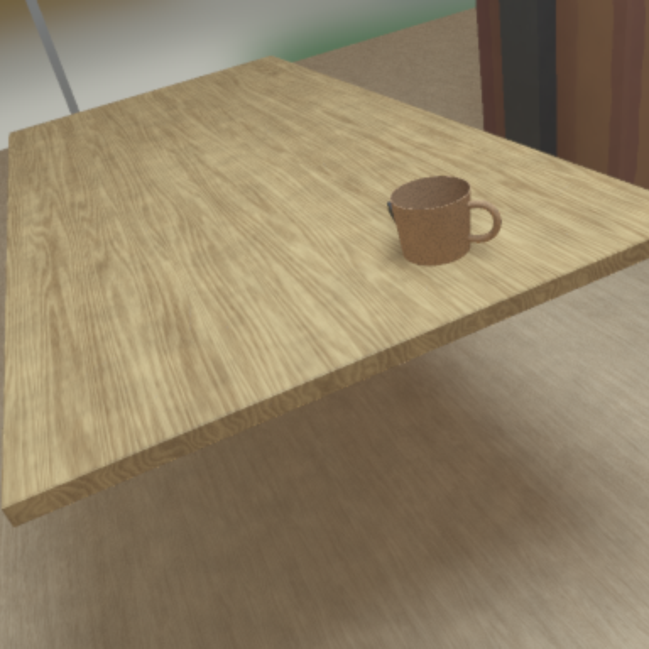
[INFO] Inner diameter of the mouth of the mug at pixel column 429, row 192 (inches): 4
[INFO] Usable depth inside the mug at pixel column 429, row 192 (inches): 3
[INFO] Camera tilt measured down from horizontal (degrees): 33
